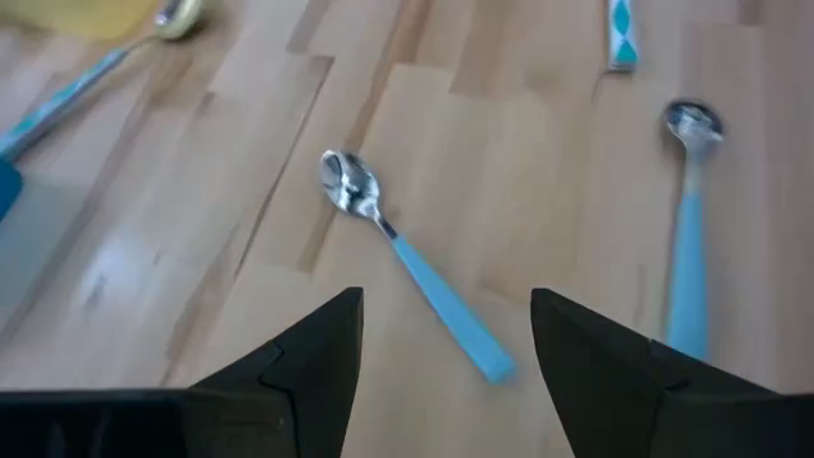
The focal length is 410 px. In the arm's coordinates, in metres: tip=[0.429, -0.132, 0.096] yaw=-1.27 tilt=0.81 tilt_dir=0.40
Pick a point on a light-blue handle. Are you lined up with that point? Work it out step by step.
Light-blue handle: pixel (410, 260)
Spot straight below the gripper: (453, 361)
Error right in the image ≈ -0.020 m
Error up in the image ≈ 0.052 m
Image right, in the arm's axes = (cos(yaw), sin(yaw)) = (cos(-1.27), sin(-1.27)) = (0.296, -0.955)
Image up, in the arm's axes = (-sin(yaw), cos(yaw)) = (0.955, 0.296)
Move = error right × image right + error up × image up = -0.020 × (0.296, -0.955) + 0.052 × (0.955, 0.296) = (0.044, 0.034) m
Goal = tip + move = (0.429, -0.132) + (0.044, 0.034) = (0.473, -0.098) m
Distance to move = √(0.044² + 0.034²) = 0.056 m
Lined up (within 0.02 m)? 0.056 ≥ 0.02, so no
